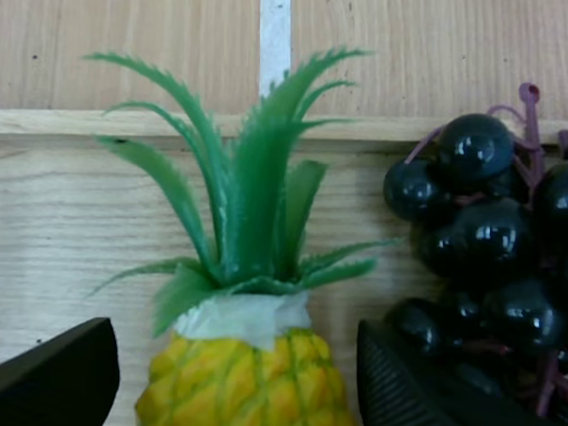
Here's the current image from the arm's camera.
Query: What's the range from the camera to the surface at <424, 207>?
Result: 128 mm
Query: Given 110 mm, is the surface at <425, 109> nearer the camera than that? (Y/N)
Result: N
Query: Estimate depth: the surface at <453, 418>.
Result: 65 mm
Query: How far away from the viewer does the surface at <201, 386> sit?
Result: 90 mm
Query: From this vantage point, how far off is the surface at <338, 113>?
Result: 163 mm
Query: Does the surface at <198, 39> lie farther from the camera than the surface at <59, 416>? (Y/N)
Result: Y
